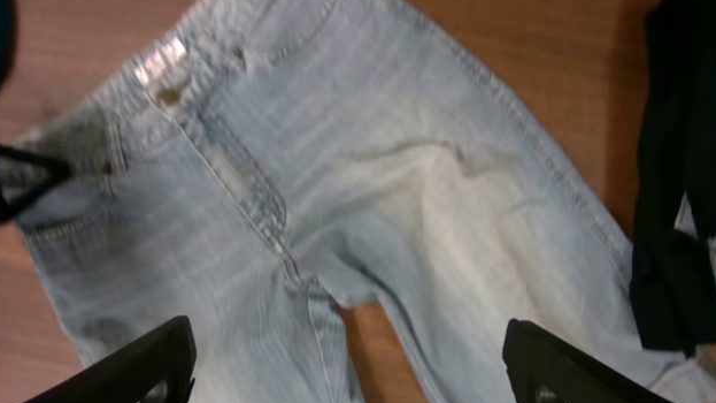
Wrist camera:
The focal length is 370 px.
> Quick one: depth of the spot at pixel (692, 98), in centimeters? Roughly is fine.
25 centimeters
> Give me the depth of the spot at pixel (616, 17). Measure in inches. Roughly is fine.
12 inches
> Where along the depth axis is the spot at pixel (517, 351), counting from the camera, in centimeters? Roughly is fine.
9 centimeters
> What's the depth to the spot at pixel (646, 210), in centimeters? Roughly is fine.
28 centimeters
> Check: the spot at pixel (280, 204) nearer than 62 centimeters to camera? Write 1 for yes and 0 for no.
1
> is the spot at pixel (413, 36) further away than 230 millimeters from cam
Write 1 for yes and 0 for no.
1
